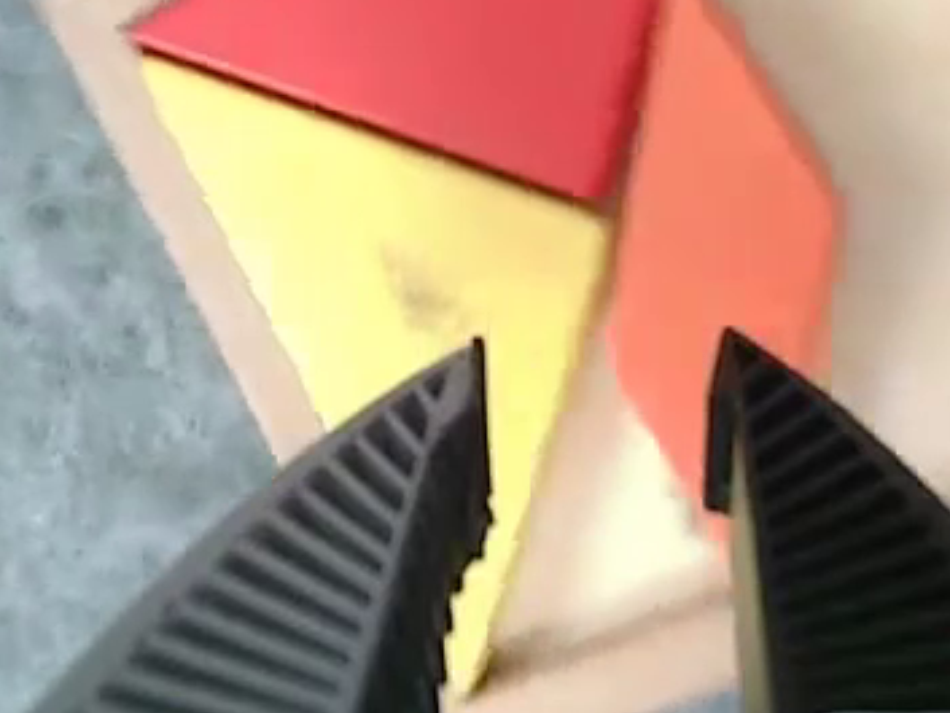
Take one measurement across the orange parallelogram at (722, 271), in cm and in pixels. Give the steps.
Actual size ≈ 5.3 cm
Edges: (686, 489), (756, 70)
Size in the image = √((756 - 686)² + (489 - 70)²) = 425 px
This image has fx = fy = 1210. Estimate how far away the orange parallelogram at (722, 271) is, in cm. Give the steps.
Depth = focal length · actual size / size in the image = 1210 · 5.3 / 425 = 15.1 cm
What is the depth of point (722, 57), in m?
0.146
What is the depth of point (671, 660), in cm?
16.0
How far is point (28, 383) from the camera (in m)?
0.189
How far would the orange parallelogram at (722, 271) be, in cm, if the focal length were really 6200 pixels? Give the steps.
Depth = focal length · actual size / size in the image = 6200 · 5.3 / 425 = 77.3 cm
